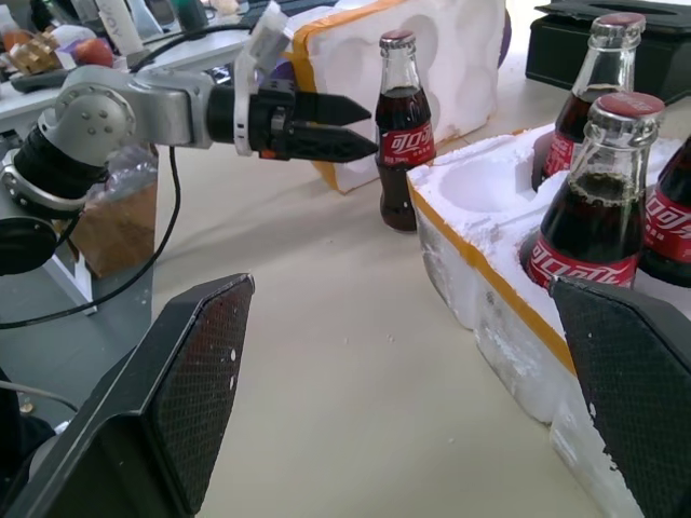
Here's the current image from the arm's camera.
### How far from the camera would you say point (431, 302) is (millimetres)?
I'd say 353 mm.

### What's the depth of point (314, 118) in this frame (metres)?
Somewhere near 0.406 m.

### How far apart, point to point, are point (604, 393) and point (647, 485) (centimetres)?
Just about 1.6 cm.

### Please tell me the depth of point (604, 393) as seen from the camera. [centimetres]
Point (604, 393) sits about 8.0 cm away.

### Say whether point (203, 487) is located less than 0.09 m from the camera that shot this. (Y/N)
Y

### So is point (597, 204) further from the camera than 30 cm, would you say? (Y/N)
N

